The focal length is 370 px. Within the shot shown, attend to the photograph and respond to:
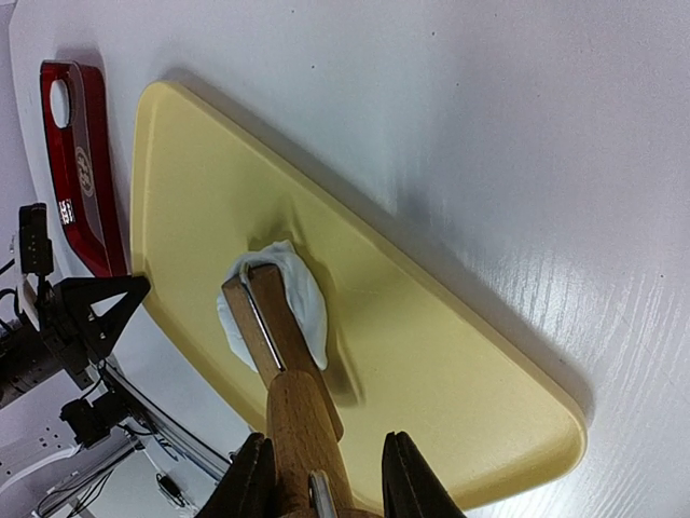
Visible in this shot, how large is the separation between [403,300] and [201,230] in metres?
0.138

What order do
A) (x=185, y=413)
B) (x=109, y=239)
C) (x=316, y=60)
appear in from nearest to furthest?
(x=316, y=60) → (x=109, y=239) → (x=185, y=413)

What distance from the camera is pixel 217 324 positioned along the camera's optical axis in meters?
0.261

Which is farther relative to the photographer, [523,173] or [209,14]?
[209,14]

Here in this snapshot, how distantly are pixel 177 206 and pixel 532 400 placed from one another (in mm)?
232

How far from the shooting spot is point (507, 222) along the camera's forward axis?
0.119 meters

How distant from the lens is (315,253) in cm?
17.4

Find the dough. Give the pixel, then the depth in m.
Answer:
[309,300], 0.165 m

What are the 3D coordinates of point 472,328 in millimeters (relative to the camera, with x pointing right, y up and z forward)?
(52, -27, 136)

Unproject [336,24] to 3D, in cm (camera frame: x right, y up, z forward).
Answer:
(0.0, 8.9, 12.1)

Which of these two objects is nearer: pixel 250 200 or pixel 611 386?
pixel 611 386

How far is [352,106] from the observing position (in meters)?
0.134

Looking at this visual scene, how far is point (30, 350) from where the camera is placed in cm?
22.7

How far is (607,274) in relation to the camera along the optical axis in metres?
0.103

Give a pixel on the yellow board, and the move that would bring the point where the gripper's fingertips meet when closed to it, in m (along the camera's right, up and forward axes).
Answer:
[453, 367], offset (0.049, 0.004, 0.060)

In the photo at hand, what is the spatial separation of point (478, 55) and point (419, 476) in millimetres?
118

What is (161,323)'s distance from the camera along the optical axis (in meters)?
0.319

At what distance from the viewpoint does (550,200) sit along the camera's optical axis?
0.107m

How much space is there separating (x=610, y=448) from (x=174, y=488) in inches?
40.90

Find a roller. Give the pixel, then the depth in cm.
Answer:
[302, 417], 11.2 cm
